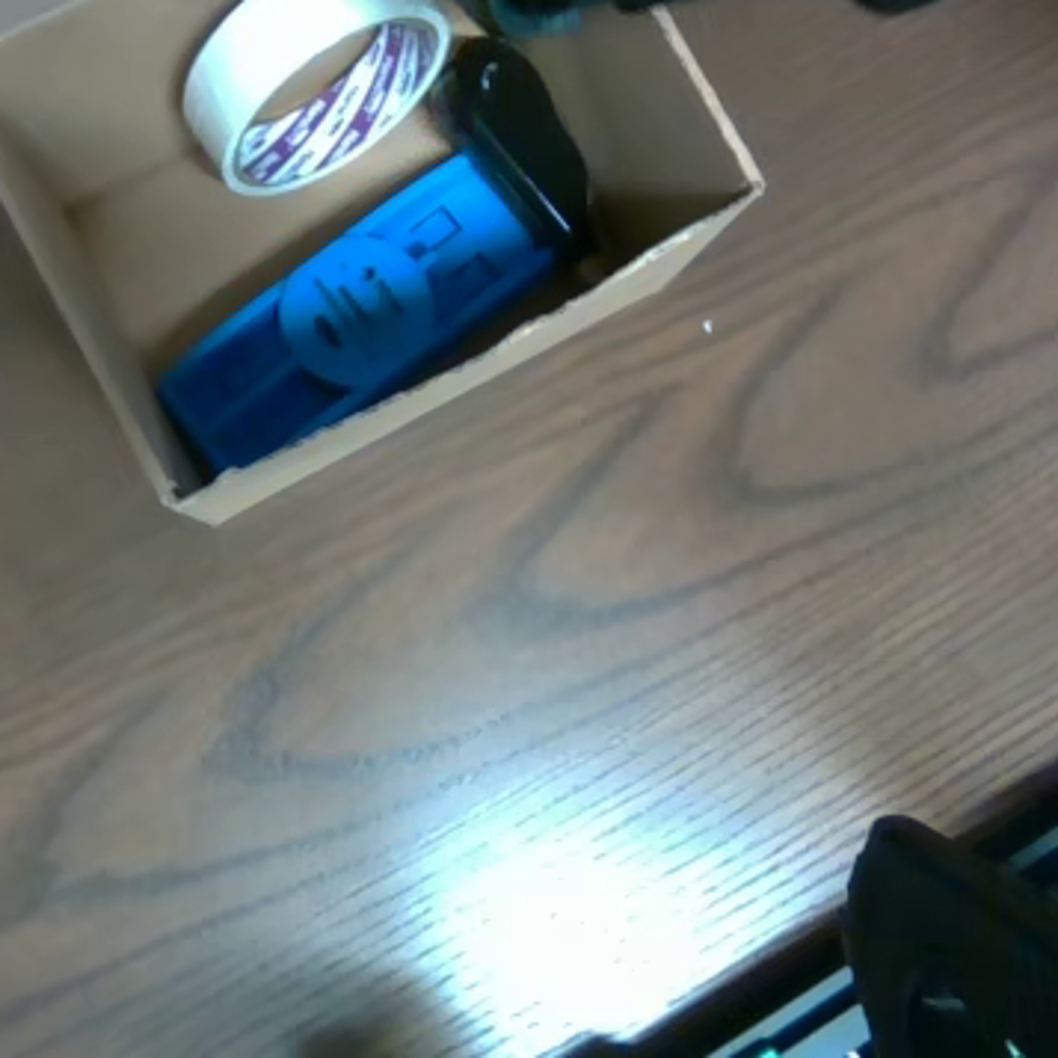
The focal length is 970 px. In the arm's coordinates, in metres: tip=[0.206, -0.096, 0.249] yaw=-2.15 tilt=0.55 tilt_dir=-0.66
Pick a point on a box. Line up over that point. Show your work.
Box: at (57, 63)
Where the gripper would land: (359, 686)
Error right in the image ≈ -0.094 m
Error up in the image ≈ 0.187 m
Image right, in the arm's axes = (cos(yaw), sin(yaw)) = (cos(-2.15), sin(-2.15)) = (-0.547, -0.837)
Image up, in the arm's axes = (-sin(yaw), cos(yaw)) = (0.837, -0.547)
Move = error right · image right + error up · image up = -0.094 · (-0.547, -0.837) + 0.187 · (0.837, -0.547) = (0.208, -0.024) m
New position = tip + move = (0.206, -0.096) + (0.208, -0.024) = (0.414, -0.120) m
Length of the move = √(0.208² + (-0.024)²) = 0.209 m
Lined up to begin with (within 0.02 m)? 0.209 ≥ 0.02, so no
